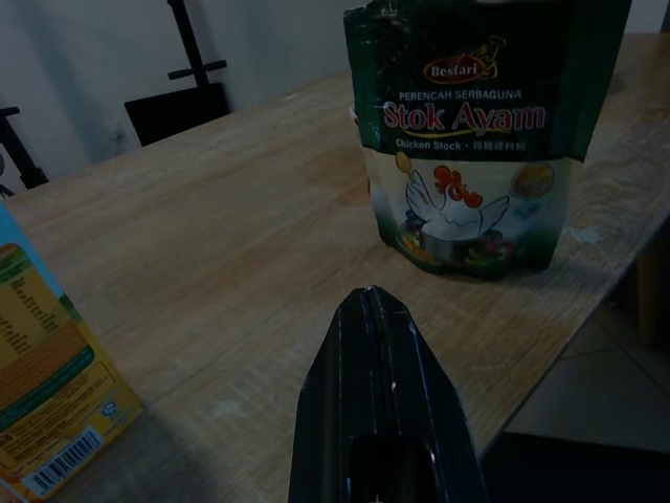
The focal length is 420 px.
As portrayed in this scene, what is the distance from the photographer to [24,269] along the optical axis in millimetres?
186

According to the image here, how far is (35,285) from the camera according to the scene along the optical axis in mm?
191

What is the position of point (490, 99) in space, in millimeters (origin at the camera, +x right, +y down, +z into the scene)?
(86, -84, 228)

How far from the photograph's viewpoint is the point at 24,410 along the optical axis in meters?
0.196

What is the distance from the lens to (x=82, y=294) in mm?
358

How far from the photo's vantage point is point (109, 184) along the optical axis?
1.910 feet

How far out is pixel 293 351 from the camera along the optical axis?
263 millimetres

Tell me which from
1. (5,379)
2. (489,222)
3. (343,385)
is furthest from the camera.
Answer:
(489,222)

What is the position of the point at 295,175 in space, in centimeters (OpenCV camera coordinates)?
(-4.7, -8.9, 49.5)

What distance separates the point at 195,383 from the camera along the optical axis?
0.847 ft

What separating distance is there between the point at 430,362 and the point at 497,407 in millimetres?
160

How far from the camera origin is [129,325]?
0.313 m

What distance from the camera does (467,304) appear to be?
0.900 ft

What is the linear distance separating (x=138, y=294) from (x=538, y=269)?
0.313m

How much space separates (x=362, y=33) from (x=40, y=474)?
0.299 metres

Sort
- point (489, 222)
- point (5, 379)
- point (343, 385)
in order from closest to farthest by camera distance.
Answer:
point (343, 385) → point (5, 379) → point (489, 222)

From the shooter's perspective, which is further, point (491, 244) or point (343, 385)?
point (491, 244)

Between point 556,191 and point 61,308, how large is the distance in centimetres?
27.9

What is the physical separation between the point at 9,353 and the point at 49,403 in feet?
0.115

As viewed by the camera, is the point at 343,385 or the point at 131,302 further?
the point at 131,302

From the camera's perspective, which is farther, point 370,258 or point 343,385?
point 370,258

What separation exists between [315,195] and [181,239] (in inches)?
5.63

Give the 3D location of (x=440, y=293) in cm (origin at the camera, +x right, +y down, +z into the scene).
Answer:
(7.3, 3.0, 28.8)
